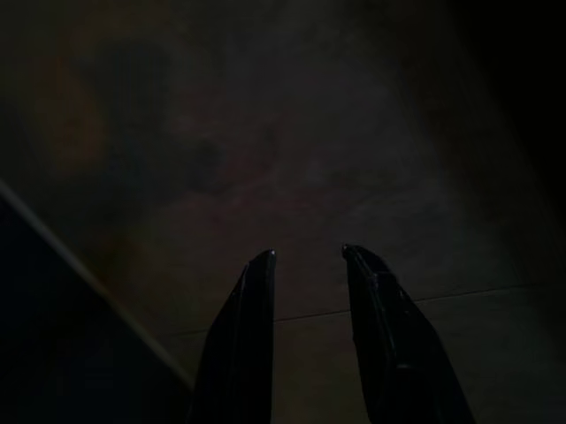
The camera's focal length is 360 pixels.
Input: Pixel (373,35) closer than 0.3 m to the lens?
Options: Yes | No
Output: Yes
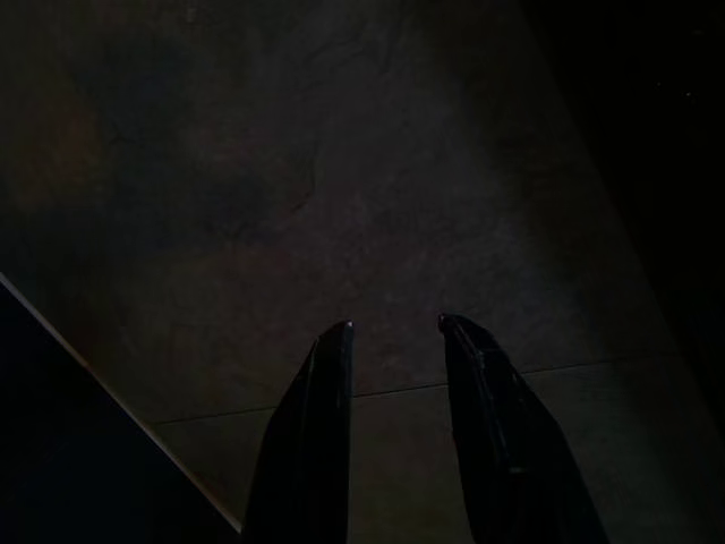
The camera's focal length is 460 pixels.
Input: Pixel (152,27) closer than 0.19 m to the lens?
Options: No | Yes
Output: No
